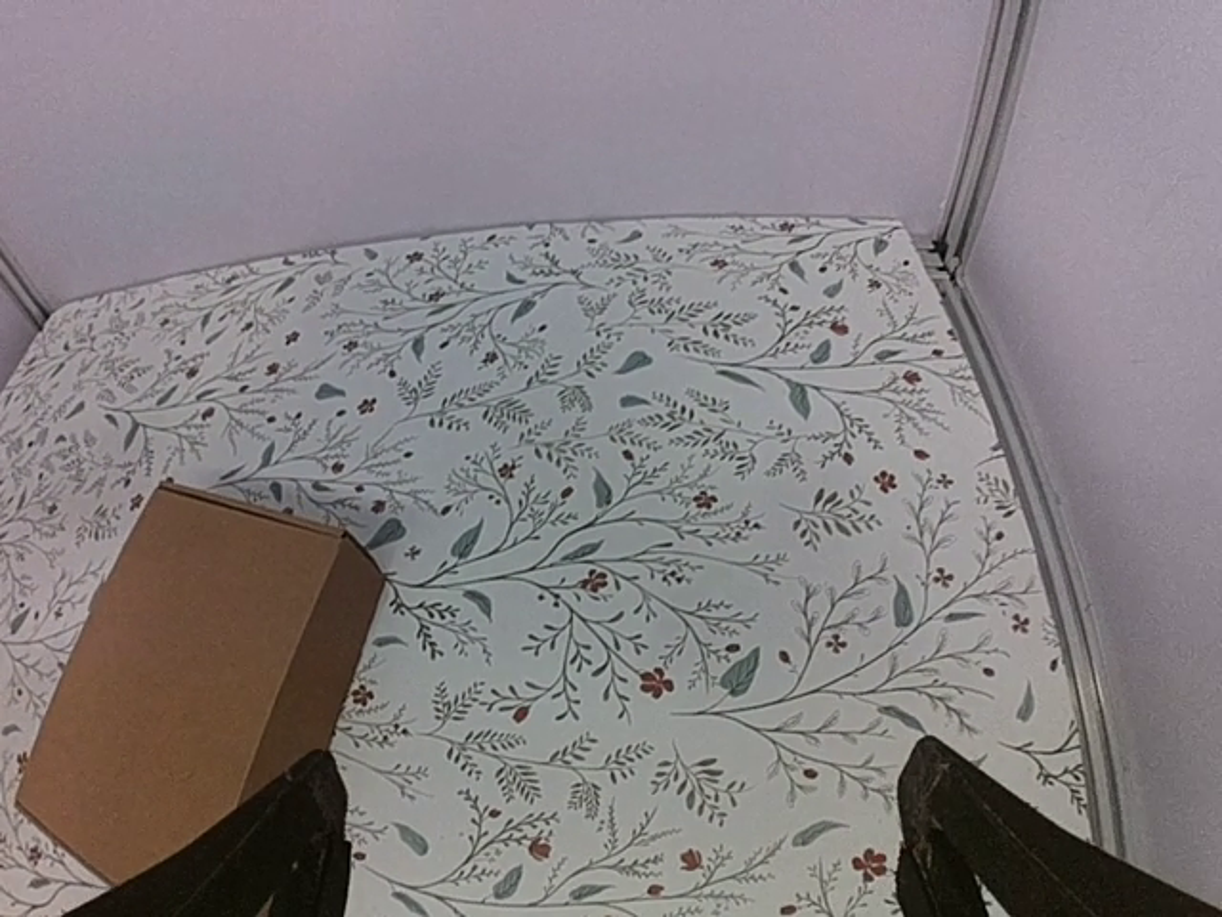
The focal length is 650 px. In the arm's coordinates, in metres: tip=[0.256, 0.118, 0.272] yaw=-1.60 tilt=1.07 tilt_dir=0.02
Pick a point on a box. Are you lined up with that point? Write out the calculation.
Box: at (210, 669)
Going straight down, the gripper lands at: (664, 844)
Gap right in the picture ~ -0.252 m
Gap up in the picture ~ 0.077 m
Picture right, in the arm's axes = (cos(yaw), sin(yaw)) = (cos(-1.60), sin(-1.60)) = (-0.029, -1.000)
Picture up, in the arm's axes = (-sin(yaw), cos(yaw)) = (1.000, -0.029)
Move = gap right * picture right + gap up * picture up = -0.252 * (-0.029, -1.000) + 0.077 * (1.000, -0.029) = (0.084, 0.250) m
Target = tip + move = (0.256, 0.118) + (0.084, 0.250) = (0.340, 0.368) m
Length of the move = sqrt(0.084**2 + 0.250**2) = 0.264 m
Lined up (within 0.02 m)? 0.264 >= 0.02, so no
